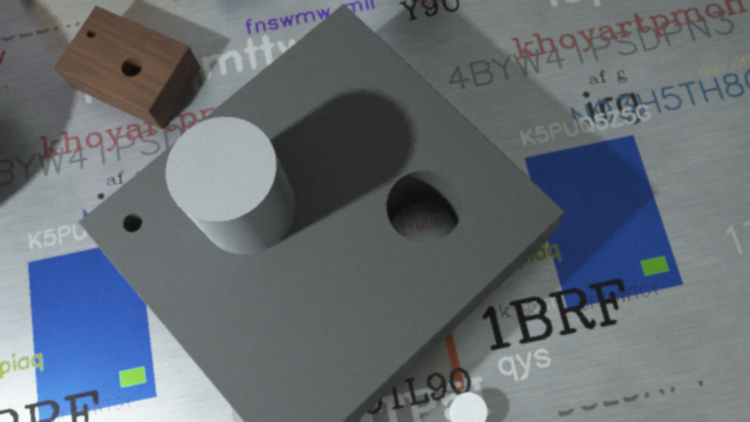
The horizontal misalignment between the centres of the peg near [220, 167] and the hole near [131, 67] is 11.6 cm.
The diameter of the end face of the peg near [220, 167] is 4.6 cm.
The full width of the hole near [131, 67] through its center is 1.2 cm.
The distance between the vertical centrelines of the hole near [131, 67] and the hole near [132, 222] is 9.8 cm.
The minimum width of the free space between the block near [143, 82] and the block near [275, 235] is 3.7 cm.
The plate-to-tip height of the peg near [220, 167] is 5.4 cm.
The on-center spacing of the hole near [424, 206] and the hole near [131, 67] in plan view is 18.2 cm.
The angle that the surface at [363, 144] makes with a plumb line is 90 deg.
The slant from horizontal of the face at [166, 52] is 0 deg.
